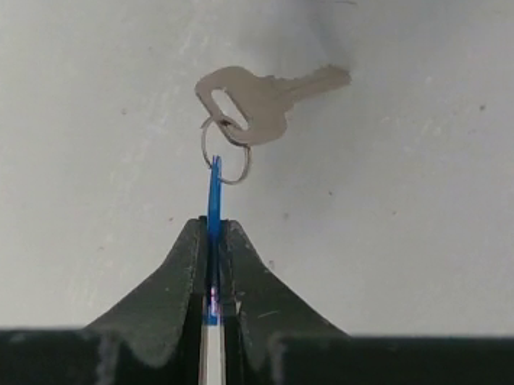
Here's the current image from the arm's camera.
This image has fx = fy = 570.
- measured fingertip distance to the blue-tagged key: 0.008 m
